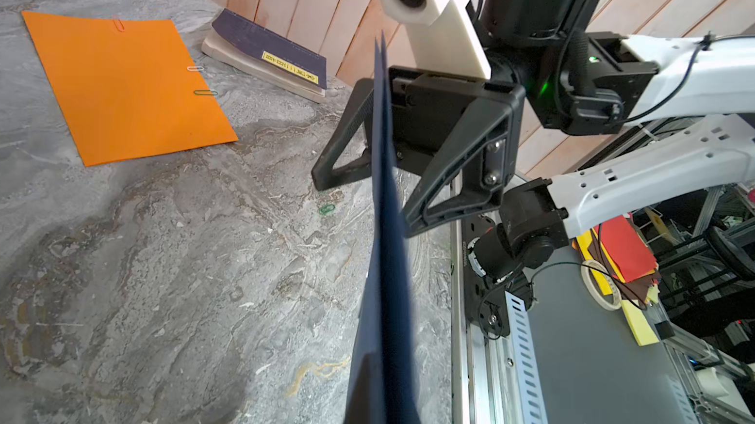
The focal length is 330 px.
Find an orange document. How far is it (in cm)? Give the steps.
Pixel: (125, 84)
Opposite edges: (59, 105), (188, 51)
Size in pixels = sqrt((188 - 59)**2 + (105 - 51)**2) = 140 px
Real size ~ 15.9 cm
Depth = focal length * real size / size in pixels = 330 * 15.9 / 140 = 37.5 cm
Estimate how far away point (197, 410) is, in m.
0.243
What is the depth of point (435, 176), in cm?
16.6
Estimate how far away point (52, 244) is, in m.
0.258
